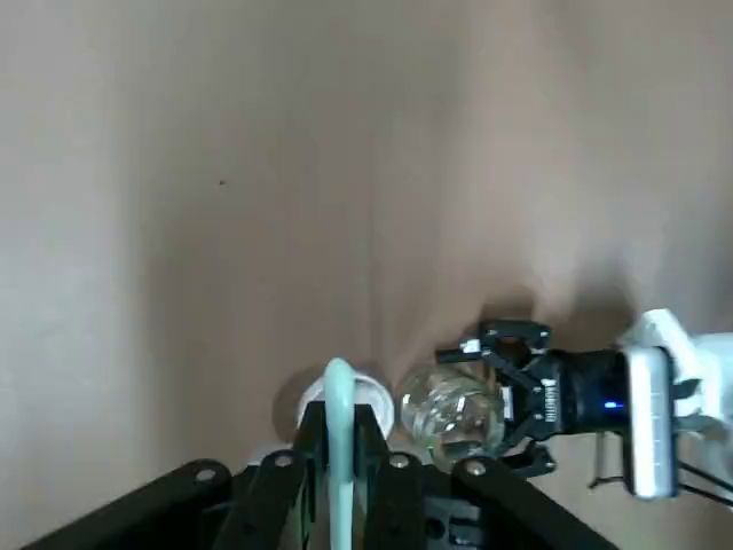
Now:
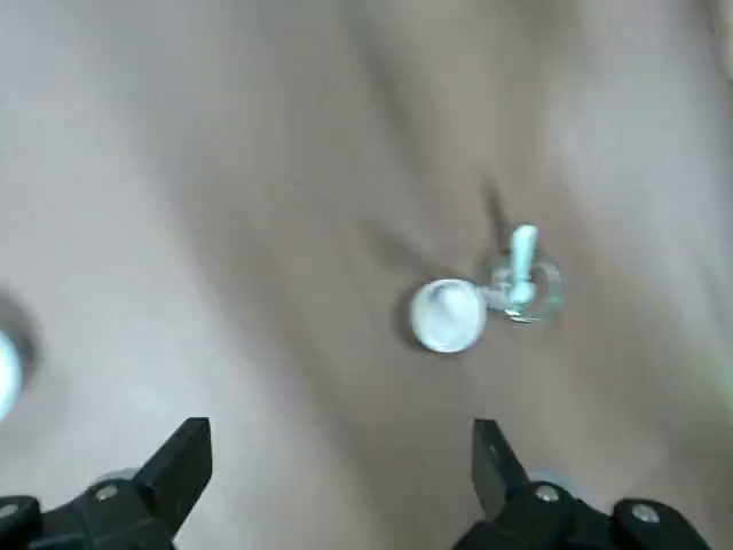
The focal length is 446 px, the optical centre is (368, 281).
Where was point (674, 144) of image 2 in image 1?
[679, 311]
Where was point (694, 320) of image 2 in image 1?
[625, 508]
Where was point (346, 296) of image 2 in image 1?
[228, 348]
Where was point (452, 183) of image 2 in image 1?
[422, 259]
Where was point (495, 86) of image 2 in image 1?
[518, 164]
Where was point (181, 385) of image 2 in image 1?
out of view
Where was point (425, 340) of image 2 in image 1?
hidden
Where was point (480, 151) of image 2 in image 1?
[470, 234]
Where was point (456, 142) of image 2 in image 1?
[446, 211]
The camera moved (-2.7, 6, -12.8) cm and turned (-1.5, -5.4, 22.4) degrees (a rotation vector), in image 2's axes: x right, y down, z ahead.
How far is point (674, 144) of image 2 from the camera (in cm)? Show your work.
Same point in image 1: (679, 311)
Lens distortion: small
Corrected for the turn = (679, 311) rotated by (1.5, 5.4, -22.4) degrees = (730, 163)
Parallax in x = 730 - 674 = 56 px
Pixels from centre = 730 - 368 = 362 px
Depth = (focal length * move right - pixels from centre * move ahead) / parallax = (446 * (-2.7) - 362 * (-12.8)) / 56 = (-1204.2 - (-4633.6)) / 56 = 3429.4 / 56 = 61.2 cm
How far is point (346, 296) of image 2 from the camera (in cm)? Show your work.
Same point in image 1: (228, 348)
Lens distortion: small
Corrected for the turn = (228, 348) rotated by (1.5, 5.4, -22.4) degrees = (305, 374)
Parallax in y = 374 - 296 = 78 px
Pixels from centre = 374 - 281 = 93 px
Depth = (focal length * move down - pixels from centre * move ahead) / parallax = (446 * 6 - 93 * (-12.8)) / 78 = (2676 - (-1190.4)) / 78 = 3866.4 / 78 = 49.6 cm
